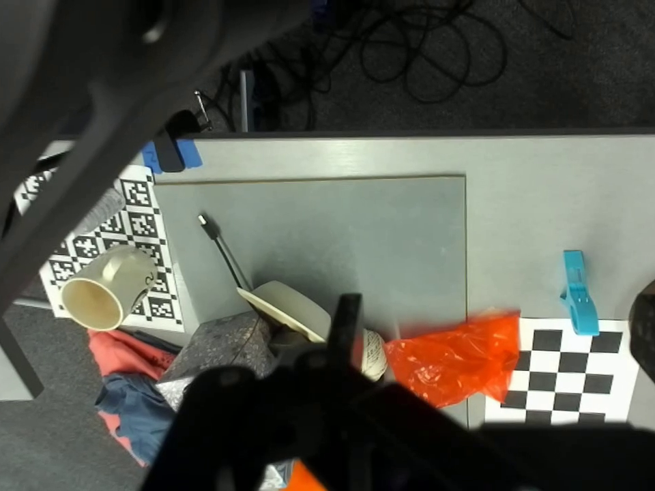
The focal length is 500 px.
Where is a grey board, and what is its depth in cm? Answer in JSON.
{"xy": [364, 236], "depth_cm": 68.0}
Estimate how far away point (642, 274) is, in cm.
64.8
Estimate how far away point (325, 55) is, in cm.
131.6
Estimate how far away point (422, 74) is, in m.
1.312
